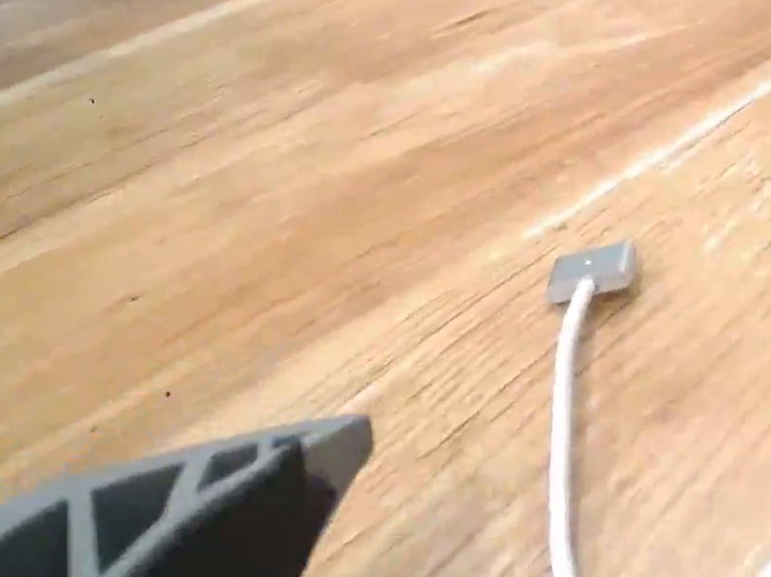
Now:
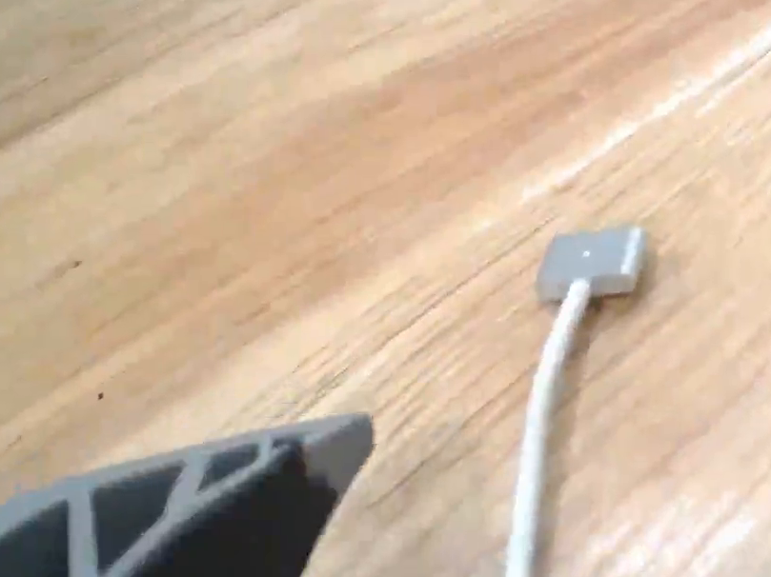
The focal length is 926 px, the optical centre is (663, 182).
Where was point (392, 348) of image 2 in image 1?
[429, 344]
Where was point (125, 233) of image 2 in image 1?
[181, 274]
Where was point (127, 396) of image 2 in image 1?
[197, 391]
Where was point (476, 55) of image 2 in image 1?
[476, 138]
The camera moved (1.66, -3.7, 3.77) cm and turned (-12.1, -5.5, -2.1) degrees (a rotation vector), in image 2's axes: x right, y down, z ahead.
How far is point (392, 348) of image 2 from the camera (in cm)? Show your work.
Match in image 1: (429, 344)
Lens distortion: small
Without the rotation = (429, 344) rotated by (12.1, 5.5, 2.1) degrees = (522, 139)
Disparity in y = 139 − 348 = -209 px
Pixels from centre = 139 − 182 = -43 px
Depth = (focal length × move down − pixels from centre × move ahead) / disparity = (926 × (-3.7) − (-43) × 3.77) / (-209) = (-3426.2 − (-162.11)) / (-209) = -3264.09 / (-209) = 15.6 cm
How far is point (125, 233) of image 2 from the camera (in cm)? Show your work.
Match in image 1: (181, 274)
Lens distortion: too large to triangulate
Estimated depth ≈ 17.5 cm
